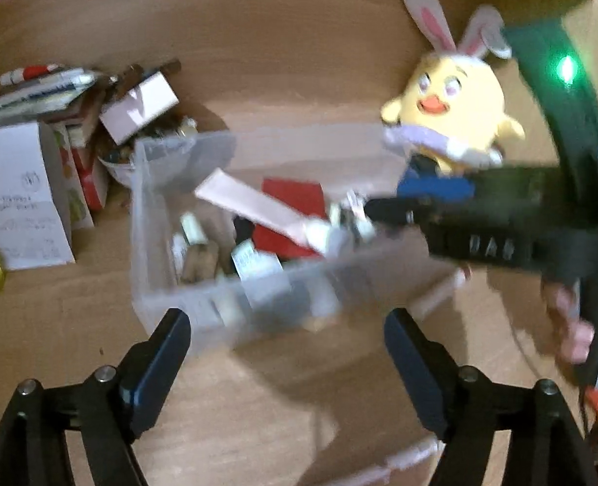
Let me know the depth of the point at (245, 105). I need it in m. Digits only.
0.342
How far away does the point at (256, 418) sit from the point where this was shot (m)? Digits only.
0.158
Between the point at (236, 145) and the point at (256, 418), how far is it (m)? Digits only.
0.216
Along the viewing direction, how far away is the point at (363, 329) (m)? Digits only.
0.213
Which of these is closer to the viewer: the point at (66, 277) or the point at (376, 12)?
point at (66, 277)
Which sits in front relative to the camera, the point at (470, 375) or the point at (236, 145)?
point at (470, 375)
